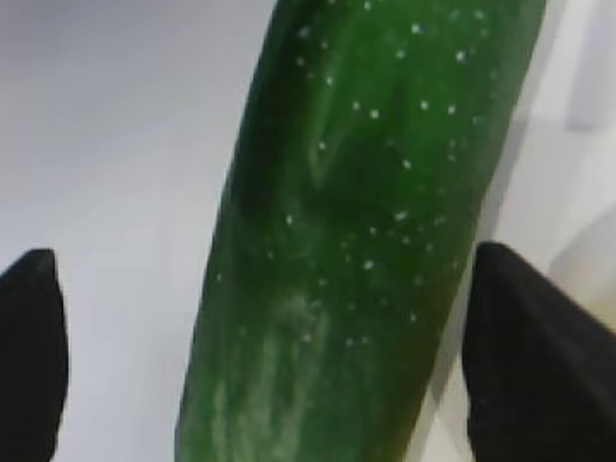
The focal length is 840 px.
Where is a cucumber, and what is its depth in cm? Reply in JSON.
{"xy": [406, 21], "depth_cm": 12.8}
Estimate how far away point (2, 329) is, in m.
0.09
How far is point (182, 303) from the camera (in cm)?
18.1
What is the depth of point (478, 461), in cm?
11.1
